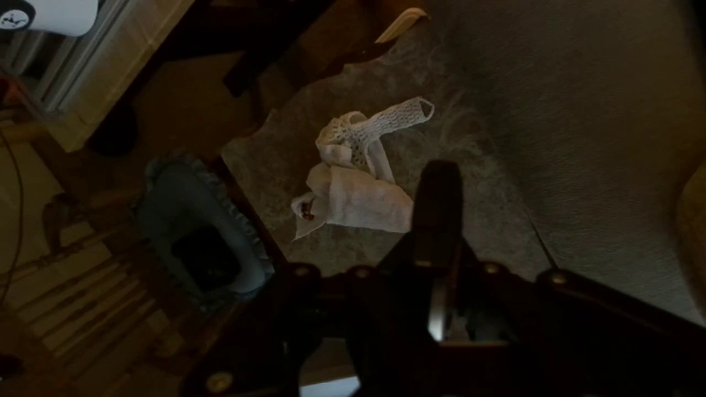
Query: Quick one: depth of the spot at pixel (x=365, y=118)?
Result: 73.2 cm
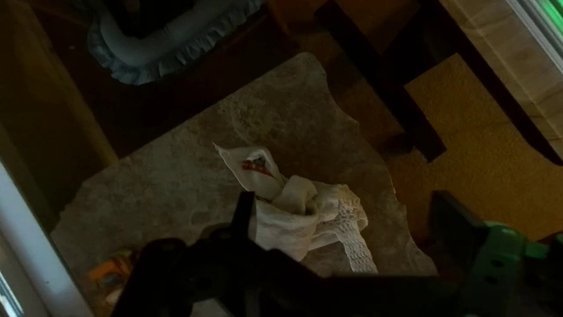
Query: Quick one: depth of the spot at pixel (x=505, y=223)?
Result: 116.8 cm
